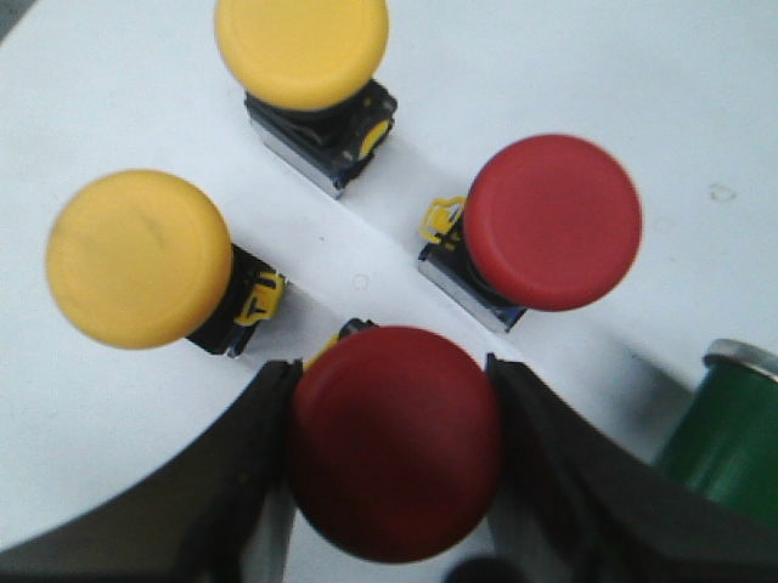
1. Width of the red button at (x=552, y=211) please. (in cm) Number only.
3.8
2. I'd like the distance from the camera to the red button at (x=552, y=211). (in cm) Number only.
12.8
